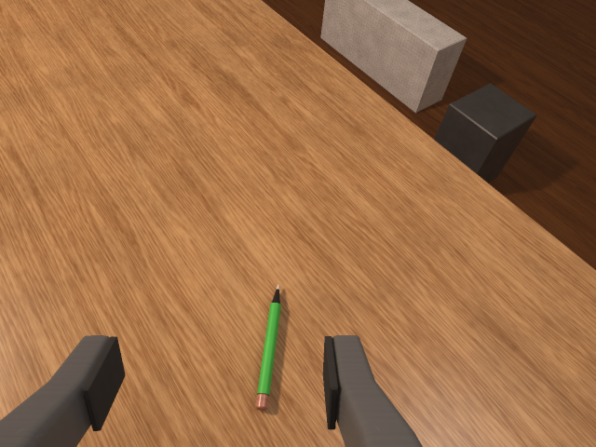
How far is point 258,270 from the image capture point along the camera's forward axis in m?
0.410

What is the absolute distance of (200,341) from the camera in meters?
0.367

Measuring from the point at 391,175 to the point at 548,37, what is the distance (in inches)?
99.26

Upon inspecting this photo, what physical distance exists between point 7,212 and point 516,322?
488 millimetres

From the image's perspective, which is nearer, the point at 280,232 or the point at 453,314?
the point at 453,314

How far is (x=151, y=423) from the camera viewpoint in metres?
0.328

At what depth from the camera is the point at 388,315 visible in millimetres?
393

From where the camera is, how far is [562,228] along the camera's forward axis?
1650mm

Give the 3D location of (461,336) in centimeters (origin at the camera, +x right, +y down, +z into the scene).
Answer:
(14.2, 9.9, 38.6)

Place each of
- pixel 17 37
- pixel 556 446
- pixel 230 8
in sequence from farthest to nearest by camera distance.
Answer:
1. pixel 230 8
2. pixel 17 37
3. pixel 556 446

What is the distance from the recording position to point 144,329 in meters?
0.370

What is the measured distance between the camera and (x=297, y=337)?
37.5 cm

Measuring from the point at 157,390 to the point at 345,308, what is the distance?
16.8 cm

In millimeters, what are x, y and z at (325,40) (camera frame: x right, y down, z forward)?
(140, -932, 2253)

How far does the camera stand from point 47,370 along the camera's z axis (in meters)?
0.345

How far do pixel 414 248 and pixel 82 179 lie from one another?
0.347 metres

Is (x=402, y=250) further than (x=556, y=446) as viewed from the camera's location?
Yes
